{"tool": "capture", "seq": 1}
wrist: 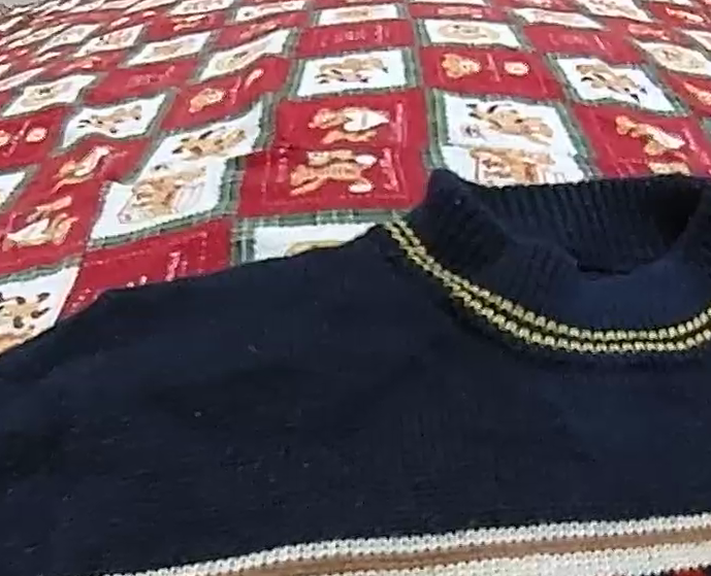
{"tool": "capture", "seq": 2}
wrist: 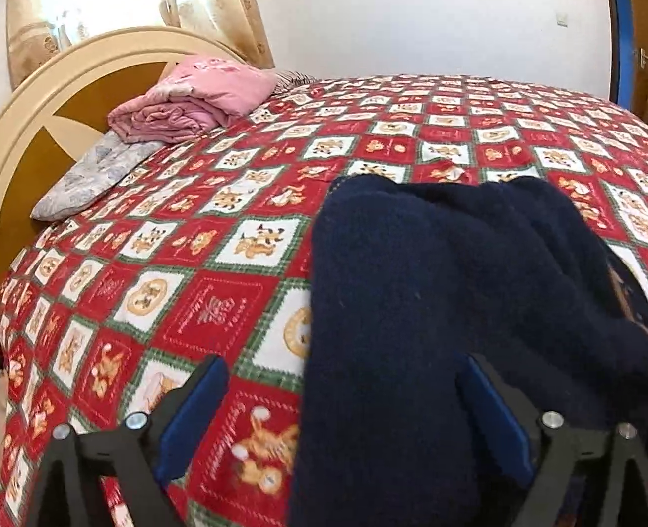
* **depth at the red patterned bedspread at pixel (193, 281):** 29.1cm
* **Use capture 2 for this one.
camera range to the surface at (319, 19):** 151.7cm
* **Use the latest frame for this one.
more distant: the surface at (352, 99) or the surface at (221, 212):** The surface at (352, 99)
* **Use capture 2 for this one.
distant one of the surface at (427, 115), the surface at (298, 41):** The surface at (298, 41)
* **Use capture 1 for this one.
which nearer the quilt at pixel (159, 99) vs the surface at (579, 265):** The surface at (579, 265)
